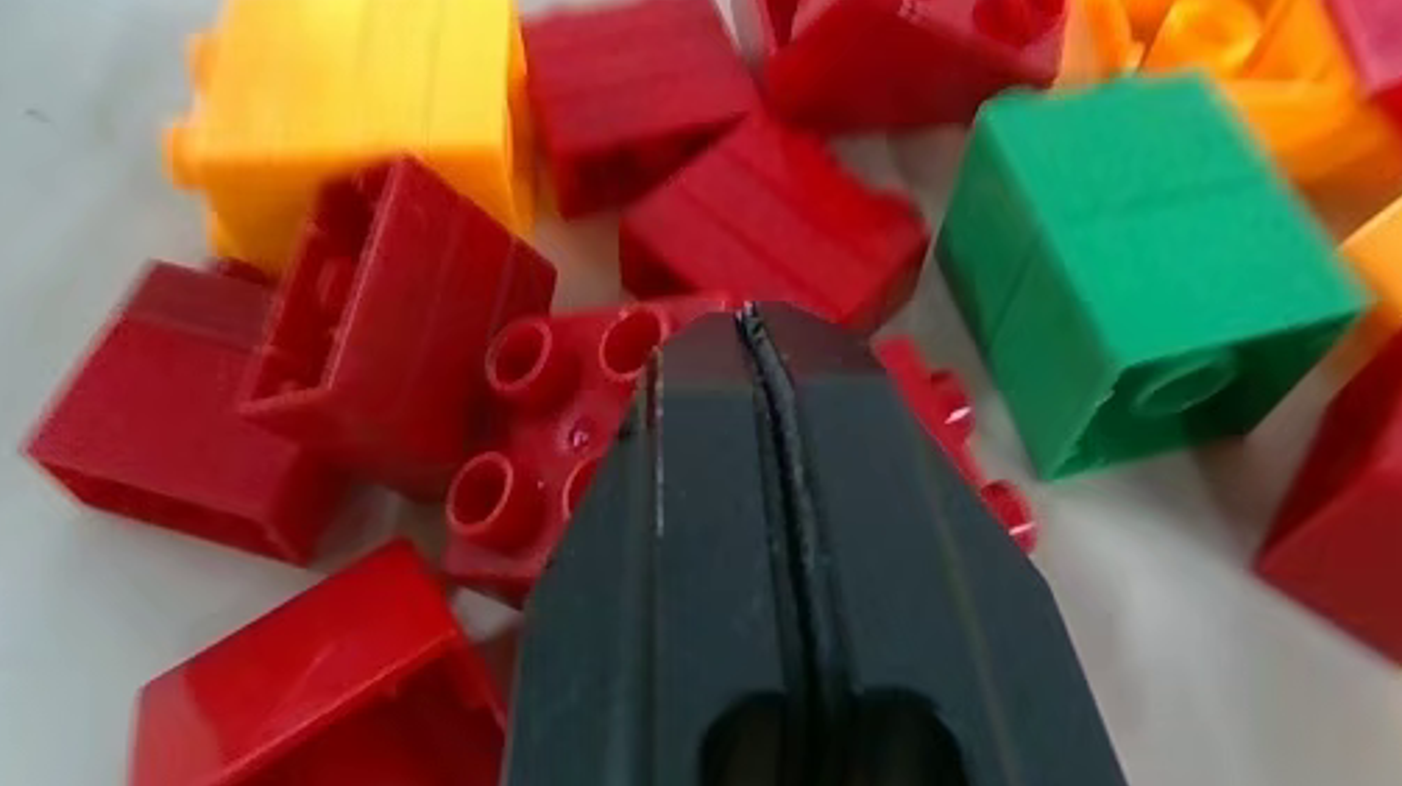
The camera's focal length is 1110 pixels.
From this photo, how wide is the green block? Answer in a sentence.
Side to side, the width of the green block is about 4.0 cm.
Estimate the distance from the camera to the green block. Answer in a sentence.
The distance between the lens and the green block is 11.6 cm.
